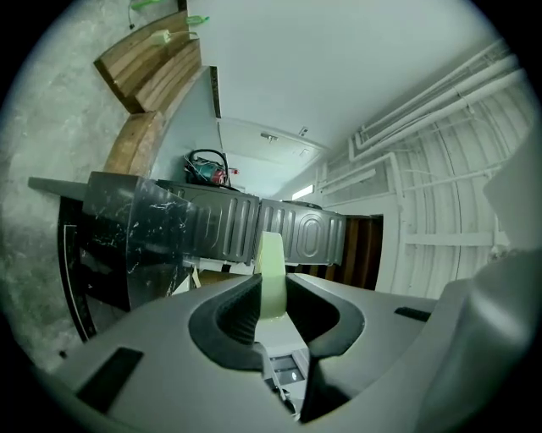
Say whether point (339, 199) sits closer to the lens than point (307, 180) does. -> yes
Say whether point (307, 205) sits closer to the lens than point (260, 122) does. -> yes
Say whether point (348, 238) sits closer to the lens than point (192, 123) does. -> no
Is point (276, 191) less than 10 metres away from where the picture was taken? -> yes
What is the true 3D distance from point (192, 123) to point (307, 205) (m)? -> roughly 1.63 metres
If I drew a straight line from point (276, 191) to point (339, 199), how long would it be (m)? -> roughly 3.30 metres
